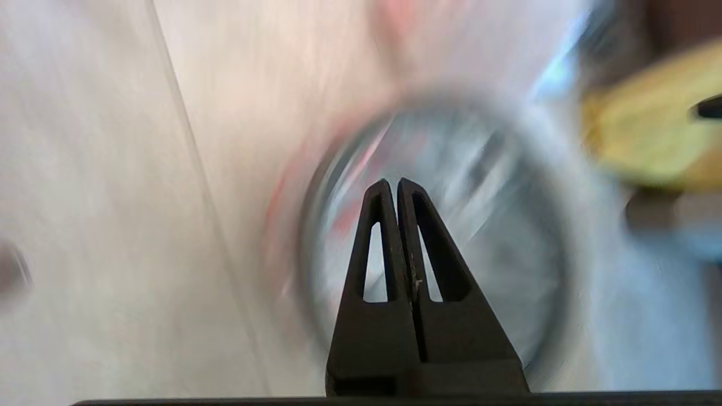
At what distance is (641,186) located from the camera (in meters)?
0.832

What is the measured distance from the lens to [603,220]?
81.0 centimetres

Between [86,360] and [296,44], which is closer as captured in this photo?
[86,360]

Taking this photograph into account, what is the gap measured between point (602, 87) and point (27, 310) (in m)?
1.058

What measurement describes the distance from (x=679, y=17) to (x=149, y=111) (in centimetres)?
103.6

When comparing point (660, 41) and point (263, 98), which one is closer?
point (263, 98)

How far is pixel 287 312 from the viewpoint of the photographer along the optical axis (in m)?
0.490

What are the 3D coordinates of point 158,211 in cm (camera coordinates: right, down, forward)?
(-24.3, 0.5, 44.0)

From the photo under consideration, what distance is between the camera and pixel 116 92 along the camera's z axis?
44.3 cm

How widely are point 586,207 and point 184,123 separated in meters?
0.791

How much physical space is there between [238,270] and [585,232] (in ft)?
2.306

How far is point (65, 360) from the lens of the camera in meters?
0.385

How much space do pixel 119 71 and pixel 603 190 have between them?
931 mm

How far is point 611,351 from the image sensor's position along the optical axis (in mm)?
765

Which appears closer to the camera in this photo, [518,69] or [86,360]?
[86,360]

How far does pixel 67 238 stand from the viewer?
39.8 cm

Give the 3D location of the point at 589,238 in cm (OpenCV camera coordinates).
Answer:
(48.7, 6.7, 77.9)

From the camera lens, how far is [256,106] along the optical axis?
51.4 centimetres

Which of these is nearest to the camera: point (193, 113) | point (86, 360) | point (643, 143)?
point (86, 360)

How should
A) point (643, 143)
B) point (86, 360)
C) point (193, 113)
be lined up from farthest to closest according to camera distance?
point (643, 143) → point (193, 113) → point (86, 360)

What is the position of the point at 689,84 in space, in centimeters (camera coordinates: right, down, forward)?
(57.5, -21.5, 63.8)

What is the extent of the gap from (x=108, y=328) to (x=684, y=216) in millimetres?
972

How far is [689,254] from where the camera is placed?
3.044 ft
